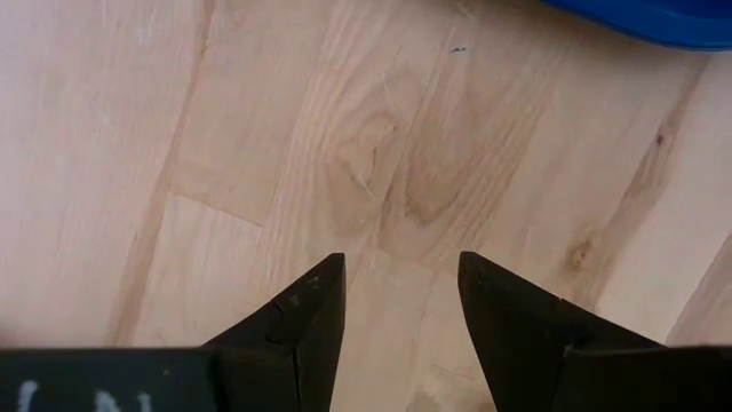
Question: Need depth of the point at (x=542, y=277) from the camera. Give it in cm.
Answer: About 16.0 centimeters.

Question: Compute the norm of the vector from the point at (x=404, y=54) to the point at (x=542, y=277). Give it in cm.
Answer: About 11.1 centimeters.

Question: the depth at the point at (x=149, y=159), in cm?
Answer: About 16.2 centimeters.

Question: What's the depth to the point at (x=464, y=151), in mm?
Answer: About 153 millimeters.

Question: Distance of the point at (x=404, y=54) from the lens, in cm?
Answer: About 14.8 centimeters.

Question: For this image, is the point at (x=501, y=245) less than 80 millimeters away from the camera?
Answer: No.

